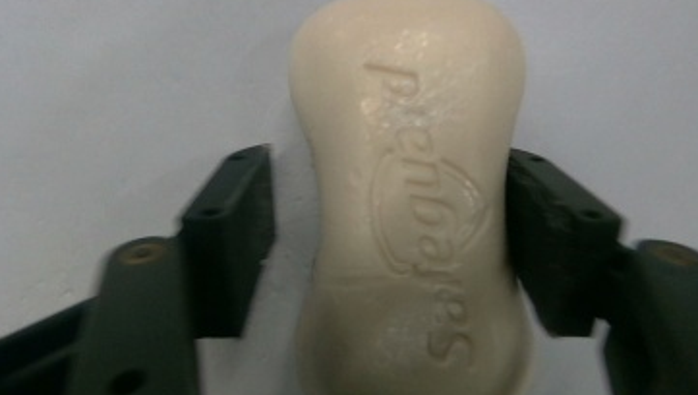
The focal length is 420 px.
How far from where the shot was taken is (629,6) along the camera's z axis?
111 millimetres

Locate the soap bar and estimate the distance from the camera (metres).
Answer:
(410, 217), 0.075 metres

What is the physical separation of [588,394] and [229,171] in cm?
10.6

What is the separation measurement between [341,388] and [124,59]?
9.8 centimetres

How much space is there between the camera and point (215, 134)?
0.365 ft

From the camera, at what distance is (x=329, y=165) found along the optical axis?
79mm

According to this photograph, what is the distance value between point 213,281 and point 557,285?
60 mm

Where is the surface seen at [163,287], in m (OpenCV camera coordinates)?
(-0.028, 0.014, 0.064)

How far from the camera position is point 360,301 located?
76 mm

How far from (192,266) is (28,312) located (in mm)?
71

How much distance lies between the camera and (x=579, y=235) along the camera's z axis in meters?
0.068

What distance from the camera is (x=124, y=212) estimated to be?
11.1cm

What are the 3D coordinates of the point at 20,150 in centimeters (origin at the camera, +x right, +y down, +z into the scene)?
(-8.7, -1.3, 11.1)

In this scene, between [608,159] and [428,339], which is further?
[608,159]

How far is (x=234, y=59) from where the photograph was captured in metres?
0.111

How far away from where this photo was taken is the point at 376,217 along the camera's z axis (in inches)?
2.98

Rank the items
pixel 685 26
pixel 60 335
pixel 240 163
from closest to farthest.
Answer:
pixel 60 335, pixel 240 163, pixel 685 26

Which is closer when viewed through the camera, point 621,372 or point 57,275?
point 621,372
